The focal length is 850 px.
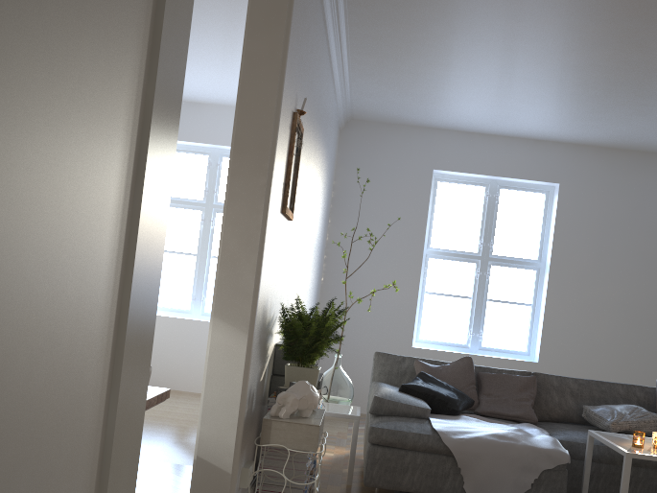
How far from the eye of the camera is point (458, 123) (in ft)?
25.7

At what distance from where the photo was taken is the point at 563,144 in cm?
814

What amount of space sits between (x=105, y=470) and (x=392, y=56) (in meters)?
5.23

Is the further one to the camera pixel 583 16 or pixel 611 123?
pixel 611 123

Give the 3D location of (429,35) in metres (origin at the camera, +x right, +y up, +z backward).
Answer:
(0.63, 1.32, -5.41)

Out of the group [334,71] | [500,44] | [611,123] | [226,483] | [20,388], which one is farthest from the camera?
[611,123]

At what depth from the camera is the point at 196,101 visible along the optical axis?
27.1 ft

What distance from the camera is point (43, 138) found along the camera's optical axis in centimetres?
75

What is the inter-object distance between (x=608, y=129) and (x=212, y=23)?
362 centimetres

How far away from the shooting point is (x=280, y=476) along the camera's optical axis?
387 centimetres

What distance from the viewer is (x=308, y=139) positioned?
490 cm

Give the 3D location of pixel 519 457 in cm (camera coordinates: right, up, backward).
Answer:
(102, -112, -447)

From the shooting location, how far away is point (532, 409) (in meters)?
5.52

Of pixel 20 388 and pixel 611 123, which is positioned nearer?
pixel 20 388

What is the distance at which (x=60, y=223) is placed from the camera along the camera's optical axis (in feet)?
2.67

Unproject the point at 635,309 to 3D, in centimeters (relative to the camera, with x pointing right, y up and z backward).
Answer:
(290, -60, -802)

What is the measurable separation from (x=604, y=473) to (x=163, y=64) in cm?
452

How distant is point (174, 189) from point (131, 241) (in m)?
7.62

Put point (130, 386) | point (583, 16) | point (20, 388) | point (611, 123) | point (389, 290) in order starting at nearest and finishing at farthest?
point (20, 388)
point (130, 386)
point (583, 16)
point (611, 123)
point (389, 290)

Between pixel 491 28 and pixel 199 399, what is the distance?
14.1 ft

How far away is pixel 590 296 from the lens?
8043 millimetres

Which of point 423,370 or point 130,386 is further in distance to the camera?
point 423,370

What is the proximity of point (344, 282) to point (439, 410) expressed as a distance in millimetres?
1136
